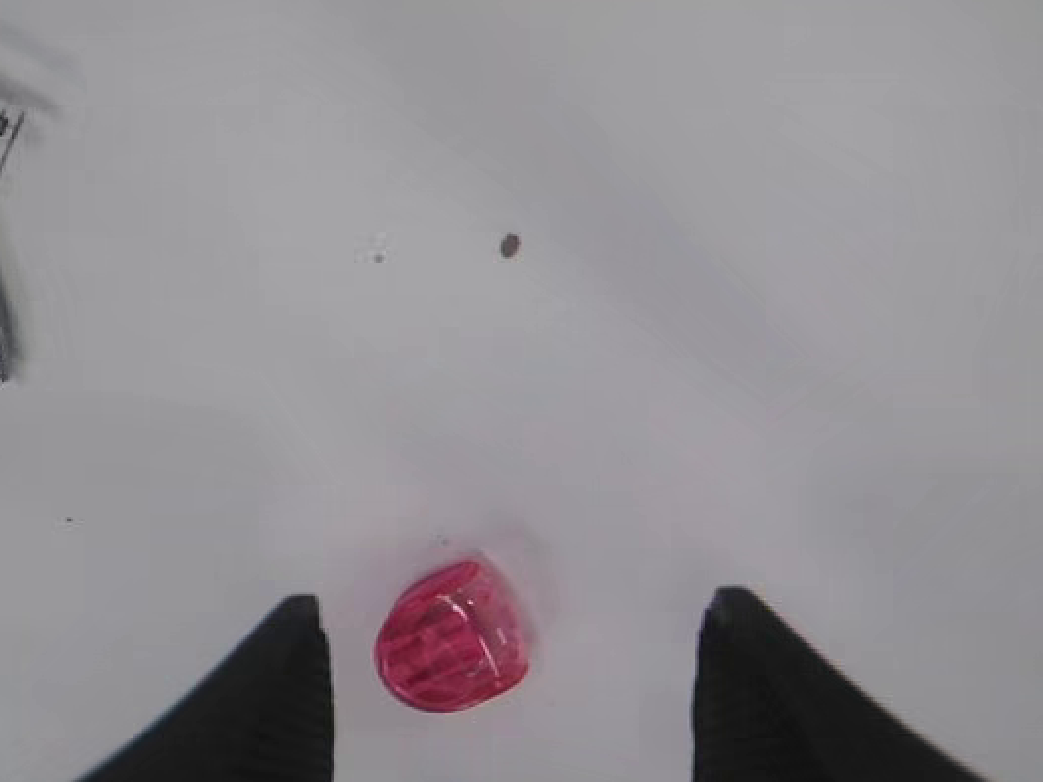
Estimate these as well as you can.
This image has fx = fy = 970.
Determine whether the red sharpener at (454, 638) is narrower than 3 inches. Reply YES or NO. YES
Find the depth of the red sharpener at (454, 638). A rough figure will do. ~28 centimeters
